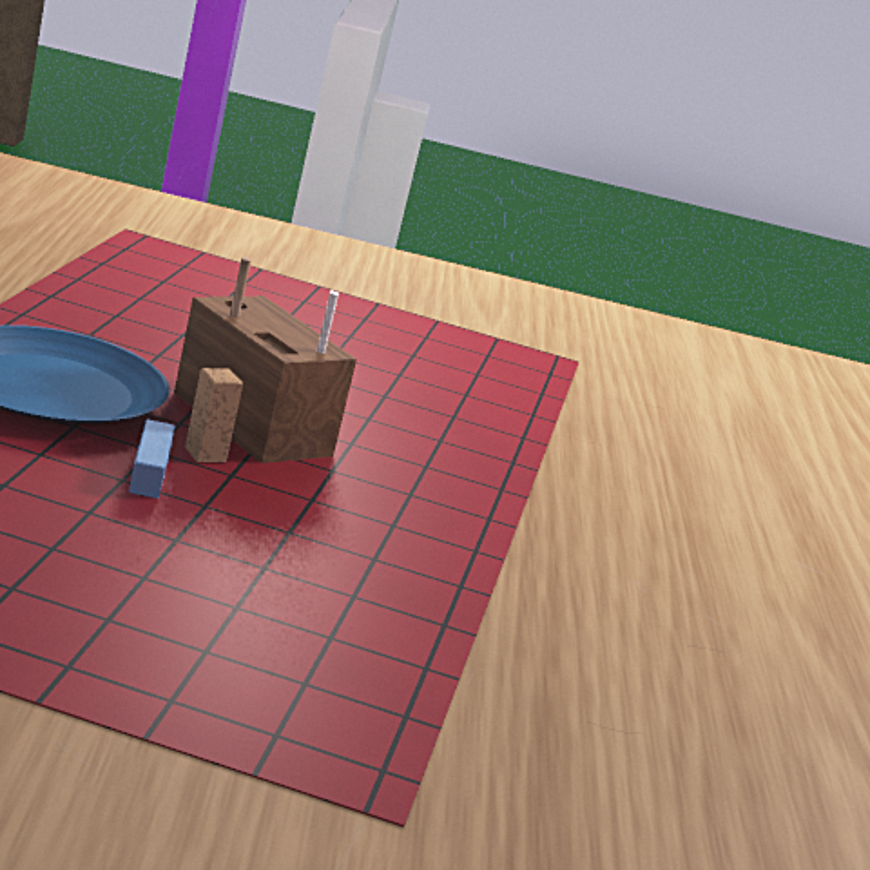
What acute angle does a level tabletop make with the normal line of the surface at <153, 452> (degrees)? 90°.
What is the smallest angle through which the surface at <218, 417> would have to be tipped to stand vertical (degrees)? 0°.
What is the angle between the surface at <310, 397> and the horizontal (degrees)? 90°.
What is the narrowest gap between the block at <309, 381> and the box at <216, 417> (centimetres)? 2.0 cm.
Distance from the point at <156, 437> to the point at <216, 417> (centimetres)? 3.9 cm.
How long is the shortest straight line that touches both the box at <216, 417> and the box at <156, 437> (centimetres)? 1.3 cm.
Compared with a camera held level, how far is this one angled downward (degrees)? 21°.
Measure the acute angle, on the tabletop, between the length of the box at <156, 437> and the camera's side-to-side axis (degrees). 87°.
